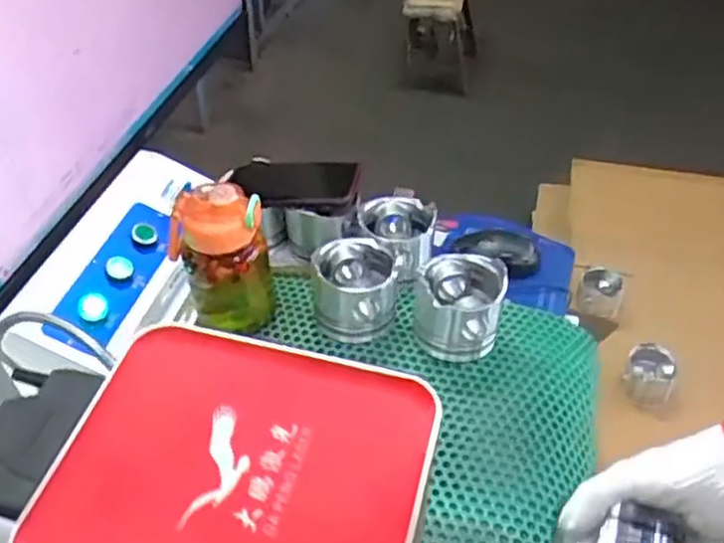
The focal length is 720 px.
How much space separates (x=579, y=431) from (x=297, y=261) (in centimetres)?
38.8

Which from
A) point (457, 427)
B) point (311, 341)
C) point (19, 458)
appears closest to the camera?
point (19, 458)

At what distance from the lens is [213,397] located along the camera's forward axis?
254mm

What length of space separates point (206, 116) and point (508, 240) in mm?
1757

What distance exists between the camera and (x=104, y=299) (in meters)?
0.796

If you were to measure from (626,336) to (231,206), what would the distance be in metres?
1.183

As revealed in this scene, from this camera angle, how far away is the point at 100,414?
0.249 metres

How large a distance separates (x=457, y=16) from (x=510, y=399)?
2152 millimetres

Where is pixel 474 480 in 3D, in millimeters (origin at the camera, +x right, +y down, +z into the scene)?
(106, 197, 674)

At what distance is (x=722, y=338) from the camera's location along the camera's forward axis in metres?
1.645

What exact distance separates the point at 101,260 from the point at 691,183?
157.8 cm

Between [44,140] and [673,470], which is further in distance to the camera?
[44,140]

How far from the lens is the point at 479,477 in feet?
2.223

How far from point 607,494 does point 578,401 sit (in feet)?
0.913

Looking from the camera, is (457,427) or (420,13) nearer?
(457,427)

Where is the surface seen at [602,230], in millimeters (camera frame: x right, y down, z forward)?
(582, -100, 1738)

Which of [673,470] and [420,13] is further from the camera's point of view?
[420,13]

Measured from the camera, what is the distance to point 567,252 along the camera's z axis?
0.929 meters

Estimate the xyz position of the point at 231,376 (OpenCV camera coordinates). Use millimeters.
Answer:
(-47, 38, 259)

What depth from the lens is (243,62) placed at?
2.798 m

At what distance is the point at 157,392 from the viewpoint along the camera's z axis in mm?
257

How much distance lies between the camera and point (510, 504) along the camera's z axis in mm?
659

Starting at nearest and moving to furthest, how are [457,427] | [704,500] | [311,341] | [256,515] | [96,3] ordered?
1. [256,515]
2. [704,500]
3. [457,427]
4. [311,341]
5. [96,3]
